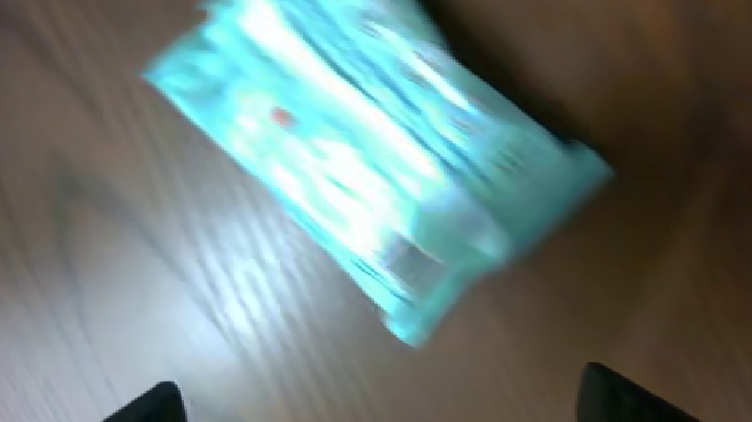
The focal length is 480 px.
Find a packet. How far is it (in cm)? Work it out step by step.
Position in the image: (367, 166)
Opposite edges: (286, 207), (465, 33)
Size in the image = √((465 - 286)² + (207 - 33)²) = 250 px
Actual size ≈ 7.9 cm
Distance from the camera = focal length · actual size / size in the image = 480 · 7.9 / 250 = 15.2 cm
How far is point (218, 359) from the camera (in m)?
0.204
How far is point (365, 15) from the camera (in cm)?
13.5
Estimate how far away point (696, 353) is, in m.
0.151
